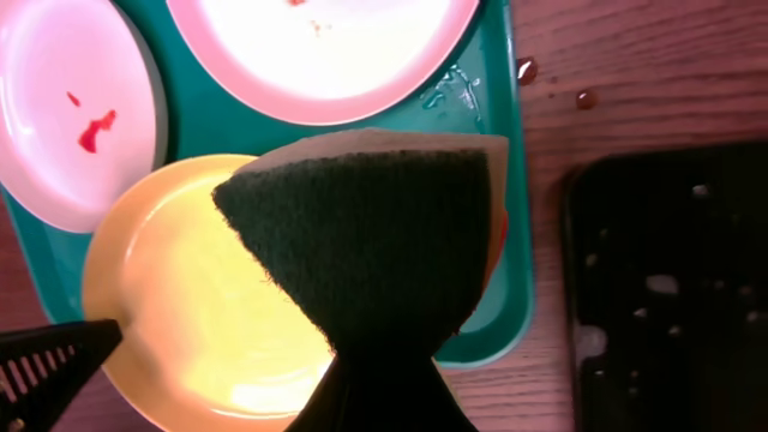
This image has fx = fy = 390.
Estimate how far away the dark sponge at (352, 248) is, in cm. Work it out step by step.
Real size ≈ 3.3 cm
Edge pixels: (351, 153), (354, 352)
Size in pixels = √((354 - 351)² + (352 - 153)²) = 199 px
Distance = focal length · real size / size in pixels = 390 · 3.3 / 199 = 6.5 cm
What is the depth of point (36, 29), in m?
0.285
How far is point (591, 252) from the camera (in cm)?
21.1
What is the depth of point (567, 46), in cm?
19.9
